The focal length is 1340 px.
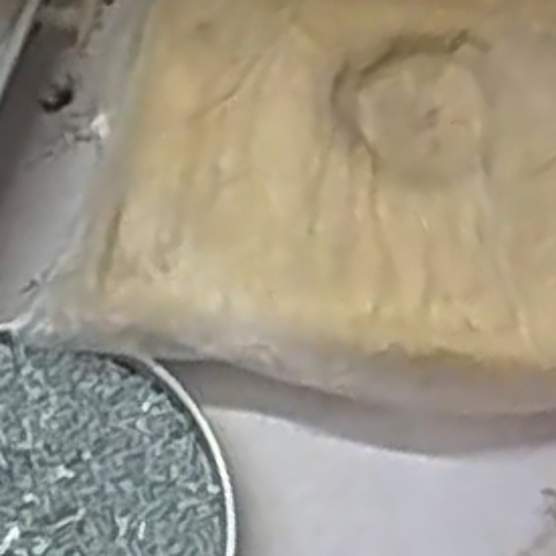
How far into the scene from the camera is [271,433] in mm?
457

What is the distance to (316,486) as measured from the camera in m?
0.450

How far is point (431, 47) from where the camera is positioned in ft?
1.577

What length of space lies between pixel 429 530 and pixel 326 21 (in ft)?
0.592

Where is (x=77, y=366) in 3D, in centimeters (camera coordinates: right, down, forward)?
(-6.6, 2.9, 45.0)

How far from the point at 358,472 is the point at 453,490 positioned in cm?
3.2

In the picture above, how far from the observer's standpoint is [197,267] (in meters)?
0.450

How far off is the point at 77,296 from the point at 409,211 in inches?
4.46

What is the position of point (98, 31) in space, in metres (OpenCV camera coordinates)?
(-0.070, -0.095, 0.514)

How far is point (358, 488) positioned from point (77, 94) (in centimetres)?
18.1

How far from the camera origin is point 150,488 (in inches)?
17.23

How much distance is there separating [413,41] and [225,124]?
76mm

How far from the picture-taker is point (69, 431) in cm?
44.6

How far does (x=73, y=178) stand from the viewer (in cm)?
49.9

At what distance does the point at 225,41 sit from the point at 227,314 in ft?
0.344

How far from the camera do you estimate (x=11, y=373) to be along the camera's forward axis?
45.0 cm

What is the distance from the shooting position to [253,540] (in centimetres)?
44.6

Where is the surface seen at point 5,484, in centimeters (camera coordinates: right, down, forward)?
(-8.8, 6.6, 44.2)
